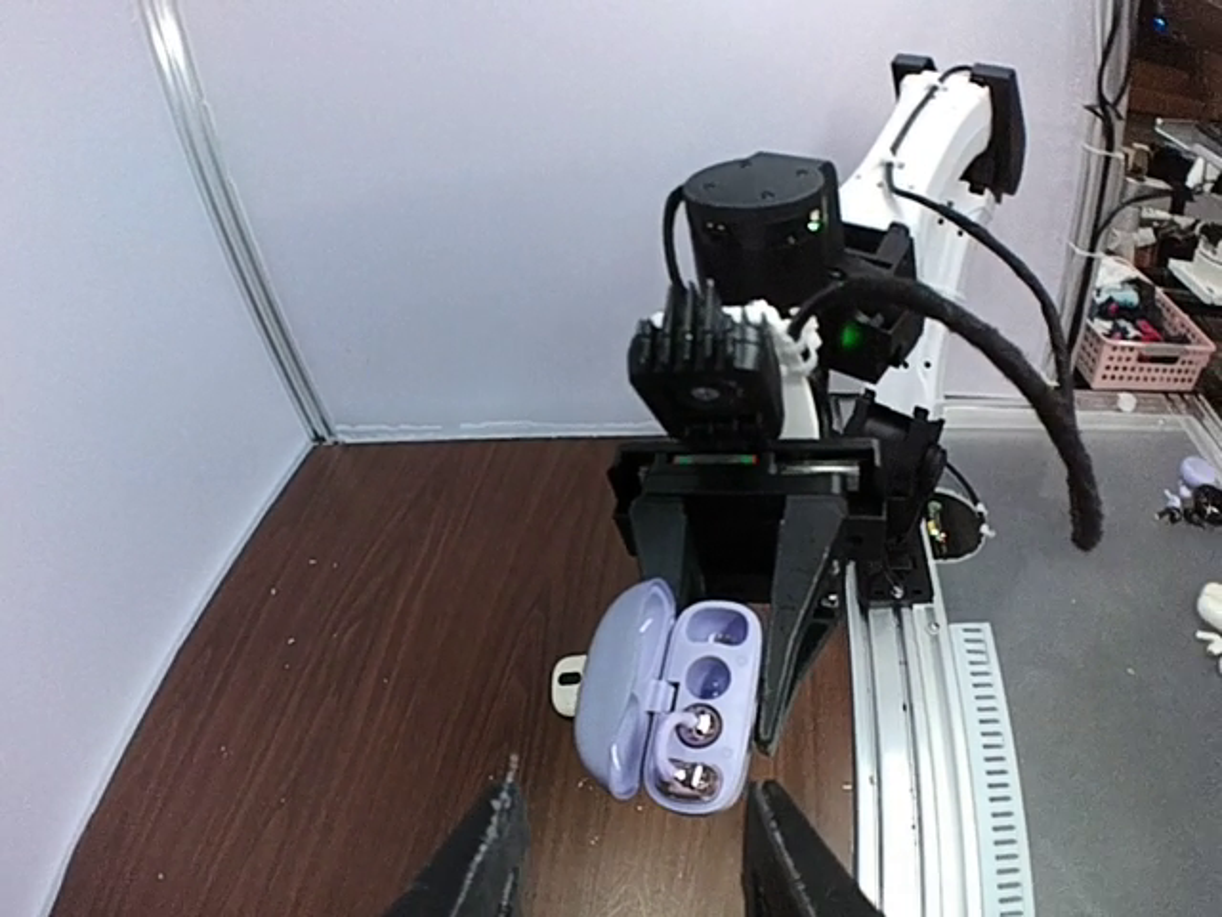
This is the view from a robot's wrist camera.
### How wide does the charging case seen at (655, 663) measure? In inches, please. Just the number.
1.9

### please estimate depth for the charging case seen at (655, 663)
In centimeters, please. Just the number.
17.9

